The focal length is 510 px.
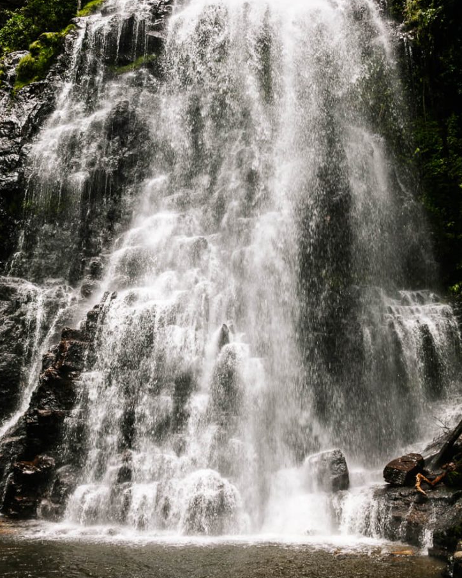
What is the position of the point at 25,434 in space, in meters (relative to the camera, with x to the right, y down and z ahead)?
(-4.00, 2.81, 9.98)

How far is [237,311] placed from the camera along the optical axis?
12.4 m

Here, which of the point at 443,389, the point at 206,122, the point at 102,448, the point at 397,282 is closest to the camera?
the point at 102,448

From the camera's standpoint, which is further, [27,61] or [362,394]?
[27,61]

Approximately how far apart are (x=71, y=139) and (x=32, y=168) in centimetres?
155

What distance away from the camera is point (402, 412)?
37.5 feet

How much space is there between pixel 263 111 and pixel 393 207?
5118 mm

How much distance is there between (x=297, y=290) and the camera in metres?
12.8

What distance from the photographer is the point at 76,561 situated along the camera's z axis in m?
6.07

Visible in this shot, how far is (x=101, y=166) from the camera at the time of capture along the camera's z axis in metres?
15.3

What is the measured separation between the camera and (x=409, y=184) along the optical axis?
48.3 feet

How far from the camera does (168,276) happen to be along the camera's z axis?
13.1 meters

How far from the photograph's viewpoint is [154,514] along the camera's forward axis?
331 inches

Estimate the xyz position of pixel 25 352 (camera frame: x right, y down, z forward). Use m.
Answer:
(-4.74, 1.45, 11.75)

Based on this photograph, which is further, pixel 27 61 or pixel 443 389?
pixel 27 61

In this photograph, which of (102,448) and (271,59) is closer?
(102,448)

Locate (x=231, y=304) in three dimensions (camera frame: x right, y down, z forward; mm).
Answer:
(1, 360, 12497)

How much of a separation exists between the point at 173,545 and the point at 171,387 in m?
3.67

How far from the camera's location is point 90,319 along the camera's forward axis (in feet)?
36.8

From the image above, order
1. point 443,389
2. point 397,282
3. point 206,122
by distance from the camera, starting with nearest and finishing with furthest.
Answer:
point 443,389 < point 397,282 < point 206,122

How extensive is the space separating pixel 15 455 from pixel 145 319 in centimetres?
363

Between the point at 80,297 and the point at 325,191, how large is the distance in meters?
7.19

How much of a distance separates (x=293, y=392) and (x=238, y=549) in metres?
4.76
